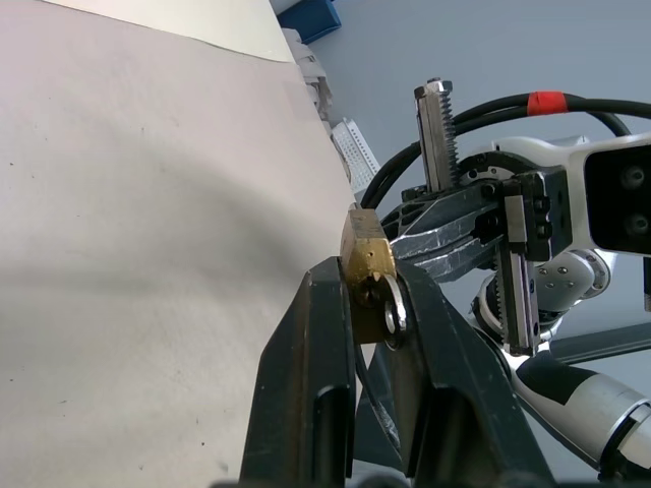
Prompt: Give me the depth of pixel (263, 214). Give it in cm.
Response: 36.5 centimetres

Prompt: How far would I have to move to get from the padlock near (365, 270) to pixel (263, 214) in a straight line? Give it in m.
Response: 0.291 metres

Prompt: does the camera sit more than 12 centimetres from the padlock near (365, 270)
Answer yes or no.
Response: No

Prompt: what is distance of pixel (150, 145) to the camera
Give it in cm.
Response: 25.8 centimetres

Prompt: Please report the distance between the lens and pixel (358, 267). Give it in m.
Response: 0.084 metres

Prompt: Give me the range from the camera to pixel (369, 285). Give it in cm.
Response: 8.4 centimetres

